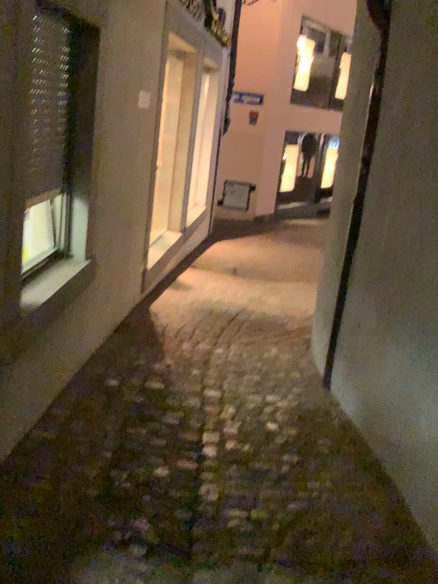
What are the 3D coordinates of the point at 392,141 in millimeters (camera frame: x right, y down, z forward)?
(817, -707, 2862)

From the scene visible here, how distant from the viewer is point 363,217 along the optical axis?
131 inches

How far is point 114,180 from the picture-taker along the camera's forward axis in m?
3.84

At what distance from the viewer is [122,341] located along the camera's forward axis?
434 cm

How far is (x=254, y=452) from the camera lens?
9.52 feet

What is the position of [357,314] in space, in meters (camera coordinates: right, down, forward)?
(0.73, 0.12, 3.28)

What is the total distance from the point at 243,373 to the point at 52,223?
1.58 m

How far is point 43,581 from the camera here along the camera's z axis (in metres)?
1.90

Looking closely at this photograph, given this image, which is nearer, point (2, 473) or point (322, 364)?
point (2, 473)

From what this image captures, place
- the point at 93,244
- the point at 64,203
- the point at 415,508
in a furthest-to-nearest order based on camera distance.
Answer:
the point at 93,244, the point at 64,203, the point at 415,508

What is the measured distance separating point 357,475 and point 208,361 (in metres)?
1.58

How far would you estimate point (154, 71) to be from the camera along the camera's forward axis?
176 inches

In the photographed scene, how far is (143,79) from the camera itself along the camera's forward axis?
4121 mm

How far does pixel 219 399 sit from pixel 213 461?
720 millimetres

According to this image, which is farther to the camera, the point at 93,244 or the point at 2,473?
the point at 93,244

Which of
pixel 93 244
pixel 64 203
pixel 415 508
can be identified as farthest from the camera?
pixel 93 244

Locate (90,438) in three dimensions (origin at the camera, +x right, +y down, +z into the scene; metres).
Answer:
(-0.57, 0.65, 2.83)

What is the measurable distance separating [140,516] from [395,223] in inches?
64.4

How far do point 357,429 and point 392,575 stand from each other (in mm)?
1101

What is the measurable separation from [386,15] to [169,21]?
7.66 ft

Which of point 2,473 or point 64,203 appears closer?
point 2,473

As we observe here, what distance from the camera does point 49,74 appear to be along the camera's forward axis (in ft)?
8.51

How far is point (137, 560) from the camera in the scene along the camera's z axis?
2066mm
